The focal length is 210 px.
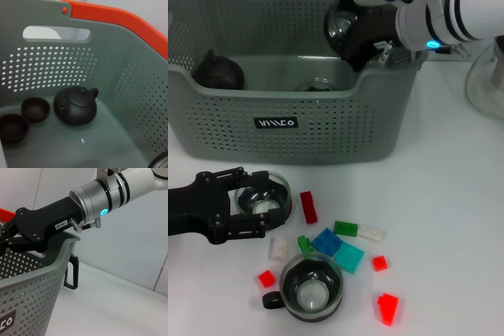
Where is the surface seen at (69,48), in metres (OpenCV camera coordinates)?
(-0.024, -0.058, 0.354)

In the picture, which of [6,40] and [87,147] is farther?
[87,147]

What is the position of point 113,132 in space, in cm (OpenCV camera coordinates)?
(5.6, 9.1, 39.7)

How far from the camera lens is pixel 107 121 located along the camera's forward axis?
1.360ft

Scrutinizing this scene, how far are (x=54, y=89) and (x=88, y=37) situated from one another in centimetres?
11.7

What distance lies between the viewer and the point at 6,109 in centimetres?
36.3

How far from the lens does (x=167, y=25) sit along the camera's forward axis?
0.344 metres

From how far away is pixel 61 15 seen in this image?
1.012 feet

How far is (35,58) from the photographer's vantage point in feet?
1.111

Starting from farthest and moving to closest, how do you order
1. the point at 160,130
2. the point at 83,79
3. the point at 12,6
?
1. the point at 83,79
2. the point at 160,130
3. the point at 12,6

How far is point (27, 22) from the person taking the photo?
0.960ft

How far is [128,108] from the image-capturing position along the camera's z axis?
1.275 ft

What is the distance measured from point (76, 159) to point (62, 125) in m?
0.066

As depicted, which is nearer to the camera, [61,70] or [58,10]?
[58,10]

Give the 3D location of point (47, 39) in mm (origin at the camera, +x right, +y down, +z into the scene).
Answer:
(-56, -68, 331)

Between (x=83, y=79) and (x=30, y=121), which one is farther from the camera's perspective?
(x=83, y=79)

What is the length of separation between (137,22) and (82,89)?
149 mm

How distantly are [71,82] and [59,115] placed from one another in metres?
0.070

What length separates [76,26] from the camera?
332 mm

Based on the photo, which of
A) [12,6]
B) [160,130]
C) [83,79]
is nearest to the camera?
[12,6]

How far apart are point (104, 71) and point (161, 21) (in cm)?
13.3

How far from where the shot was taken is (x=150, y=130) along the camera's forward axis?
1.148 feet

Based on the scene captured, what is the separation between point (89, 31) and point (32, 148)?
20.5 centimetres
